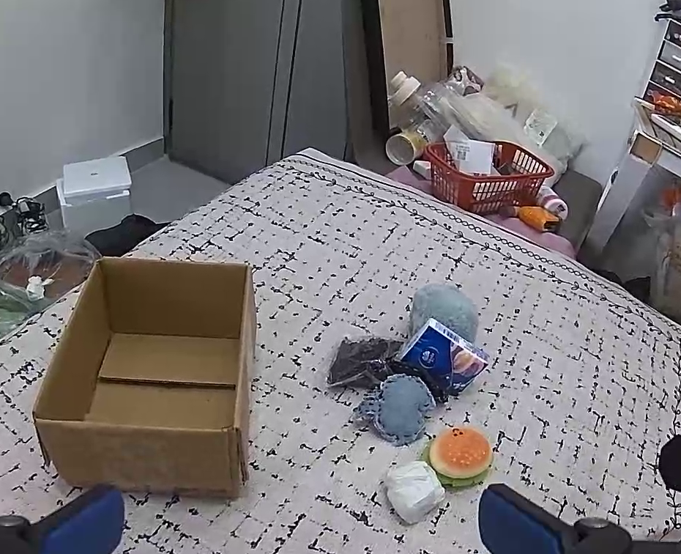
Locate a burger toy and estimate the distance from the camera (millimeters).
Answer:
(460, 456), 437 millimeters

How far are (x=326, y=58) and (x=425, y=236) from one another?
0.849 metres

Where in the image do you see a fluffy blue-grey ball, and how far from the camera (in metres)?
[445,310], 0.539 metres

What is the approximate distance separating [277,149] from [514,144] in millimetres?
849

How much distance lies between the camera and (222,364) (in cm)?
52.5

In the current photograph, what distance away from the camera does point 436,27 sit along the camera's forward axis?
3.815 feet

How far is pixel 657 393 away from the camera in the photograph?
58.0 centimetres

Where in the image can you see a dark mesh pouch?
[365, 365]

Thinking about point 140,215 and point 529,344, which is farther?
point 140,215

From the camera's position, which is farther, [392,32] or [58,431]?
[392,32]

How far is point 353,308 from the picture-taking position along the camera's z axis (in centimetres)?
62.7

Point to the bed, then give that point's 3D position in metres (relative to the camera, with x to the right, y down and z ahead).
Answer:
(566,310), at (0.296, 0.036, 0.673)

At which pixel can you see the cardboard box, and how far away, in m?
[152, 376], 0.500 m

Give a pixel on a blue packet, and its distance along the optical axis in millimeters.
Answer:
[445, 365], 513 millimeters

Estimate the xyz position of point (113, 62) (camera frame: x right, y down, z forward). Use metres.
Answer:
(-0.677, -0.684, 1.494)

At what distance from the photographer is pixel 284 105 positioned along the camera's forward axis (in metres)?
1.544

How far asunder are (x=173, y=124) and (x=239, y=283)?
148.1cm

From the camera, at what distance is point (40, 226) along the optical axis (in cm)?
129.2

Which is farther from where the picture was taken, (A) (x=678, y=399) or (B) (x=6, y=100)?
(B) (x=6, y=100)

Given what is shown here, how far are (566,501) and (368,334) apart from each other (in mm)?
274

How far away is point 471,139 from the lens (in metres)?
0.978

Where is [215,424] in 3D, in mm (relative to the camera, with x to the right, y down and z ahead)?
(-112, 131, 469)

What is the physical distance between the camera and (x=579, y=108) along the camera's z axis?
111.5 centimetres
